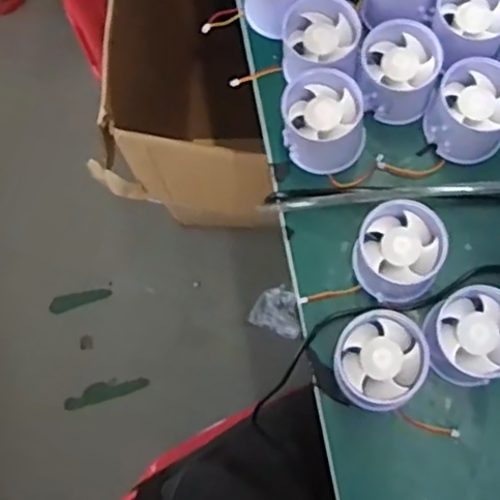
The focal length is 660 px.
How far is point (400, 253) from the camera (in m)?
0.390
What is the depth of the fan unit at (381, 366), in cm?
39.5
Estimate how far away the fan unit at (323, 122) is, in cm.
44.1
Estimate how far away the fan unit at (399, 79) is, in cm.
45.1
